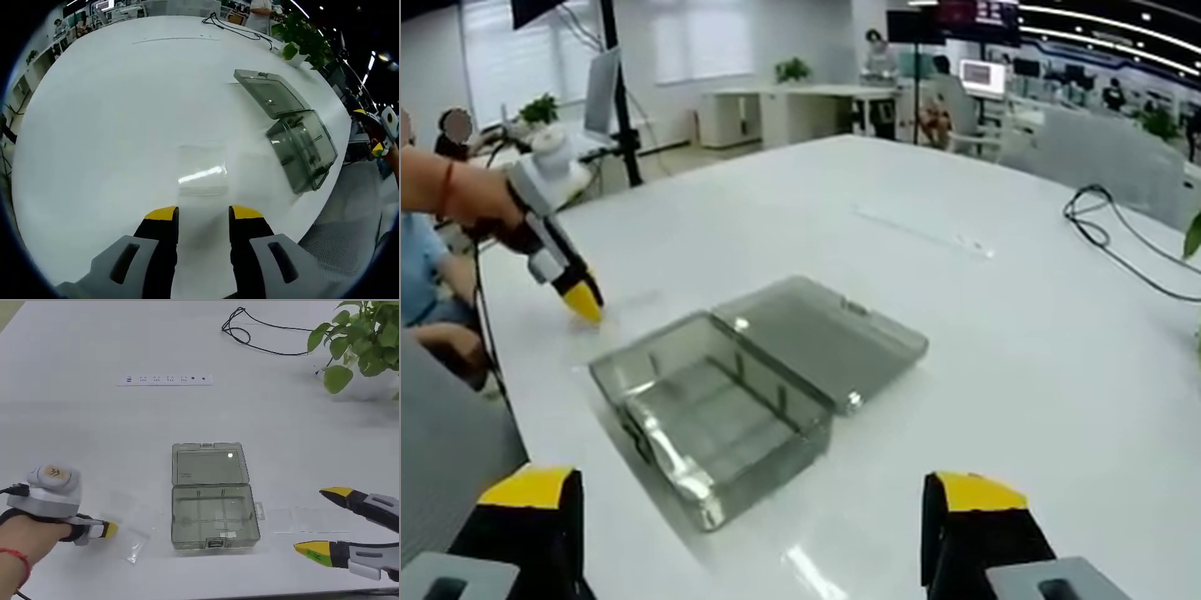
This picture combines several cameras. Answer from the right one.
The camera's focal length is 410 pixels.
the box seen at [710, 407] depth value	0.31 meters
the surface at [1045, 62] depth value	4.97 meters
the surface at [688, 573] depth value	0.20 meters
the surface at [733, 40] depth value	4.86 meters
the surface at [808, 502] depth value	0.25 meters
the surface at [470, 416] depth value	0.24 meters
